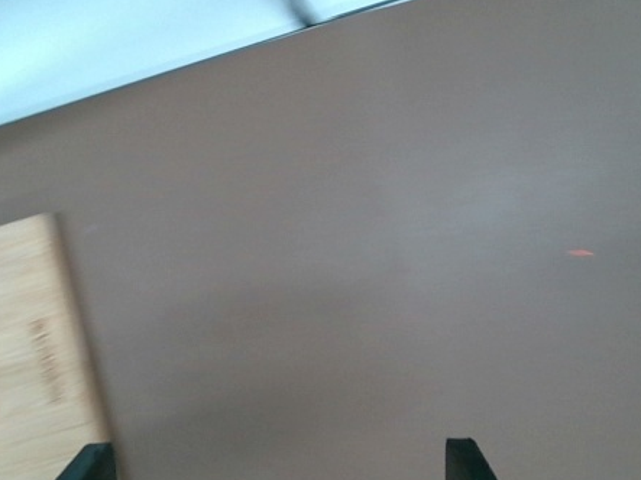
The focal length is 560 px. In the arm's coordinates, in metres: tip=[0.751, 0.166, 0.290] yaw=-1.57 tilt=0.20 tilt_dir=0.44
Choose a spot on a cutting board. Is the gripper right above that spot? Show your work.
Cutting board: at (5, 272)
Where the gripper would land: (334, 340)
Error right in the image: about -0.277 m
Error up in the image: about 0.061 m
Image right, in the arm's axes = (cos(yaw), sin(yaw)) = (cos(-1.57), sin(-1.57)) = (0.001, -1.000)
Image up, in the arm's axes = (-sin(yaw), cos(yaw)) = (1.000, 0.001)
Move = error right * image right + error up * image up = -0.277 * (0.001, -1.000) + 0.061 * (1.000, 0.001) = (0.061, 0.277) m
New position = tip + move = (0.751, 0.166) + (0.061, 0.277) = (0.812, 0.443) m
Distance to move = sqrt(0.061^2 + 0.277^2) = 0.284 m
Lined up (within 0.02 m)? 0.284 >= 0.02, so no
